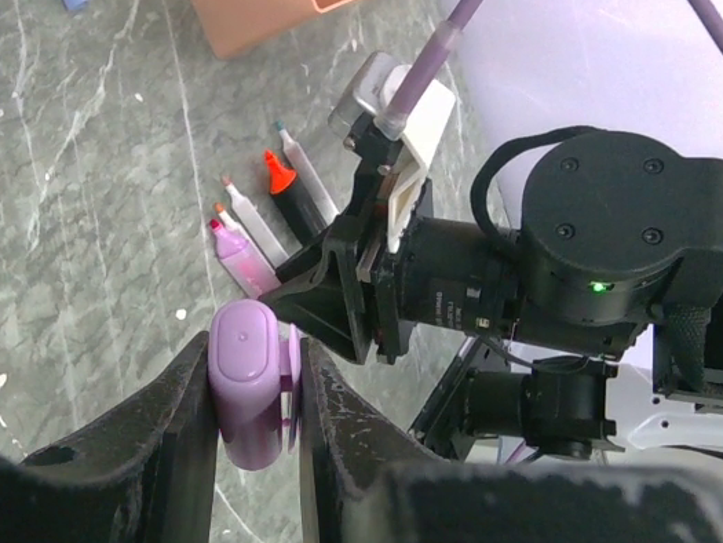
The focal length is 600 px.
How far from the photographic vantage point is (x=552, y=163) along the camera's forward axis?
0.226 meters

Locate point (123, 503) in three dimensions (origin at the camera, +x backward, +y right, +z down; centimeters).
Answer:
(-5.9, -2.5, 2.4)

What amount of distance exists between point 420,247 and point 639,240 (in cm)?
10.9

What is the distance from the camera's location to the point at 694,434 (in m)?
0.482

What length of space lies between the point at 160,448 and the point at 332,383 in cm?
3.8

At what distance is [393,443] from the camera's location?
0.269 feet

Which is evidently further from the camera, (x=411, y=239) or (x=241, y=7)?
(x=241, y=7)

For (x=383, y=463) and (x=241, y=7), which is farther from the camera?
(x=241, y=7)

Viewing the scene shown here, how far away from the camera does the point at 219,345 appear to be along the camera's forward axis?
0.115 meters

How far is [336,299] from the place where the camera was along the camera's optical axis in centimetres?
32.8

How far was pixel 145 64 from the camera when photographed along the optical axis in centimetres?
34.4

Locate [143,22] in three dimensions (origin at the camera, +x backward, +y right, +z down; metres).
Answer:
(-0.345, -0.131, -0.150)

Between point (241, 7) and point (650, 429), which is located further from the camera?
point (650, 429)

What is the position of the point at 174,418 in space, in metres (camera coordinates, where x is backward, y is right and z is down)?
(-0.088, -0.029, 0.023)

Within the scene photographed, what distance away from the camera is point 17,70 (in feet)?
0.919

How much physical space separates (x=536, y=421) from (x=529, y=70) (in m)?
0.400

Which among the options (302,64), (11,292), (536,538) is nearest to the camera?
(536,538)

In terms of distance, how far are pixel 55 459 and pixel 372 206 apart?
23.5cm

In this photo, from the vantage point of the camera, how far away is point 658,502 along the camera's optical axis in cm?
3.5

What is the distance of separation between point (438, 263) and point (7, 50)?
0.239 meters

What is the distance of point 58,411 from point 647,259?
26.9 centimetres

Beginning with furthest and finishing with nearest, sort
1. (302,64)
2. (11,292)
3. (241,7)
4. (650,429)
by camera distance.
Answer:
(650,429)
(302,64)
(241,7)
(11,292)

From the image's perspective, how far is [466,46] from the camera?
71.5 centimetres
